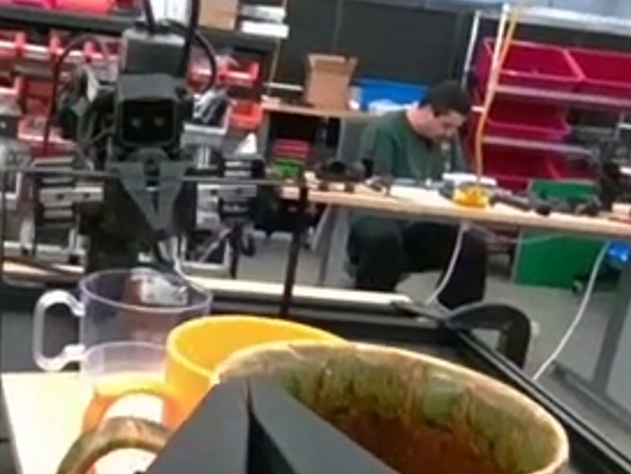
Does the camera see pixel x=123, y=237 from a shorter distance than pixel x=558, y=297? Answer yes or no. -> yes
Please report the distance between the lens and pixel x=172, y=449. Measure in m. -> 0.08 m
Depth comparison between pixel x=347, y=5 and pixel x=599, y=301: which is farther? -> pixel x=347, y=5
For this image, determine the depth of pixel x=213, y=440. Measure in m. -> 0.08 m
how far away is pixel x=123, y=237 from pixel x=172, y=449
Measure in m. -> 0.44 m
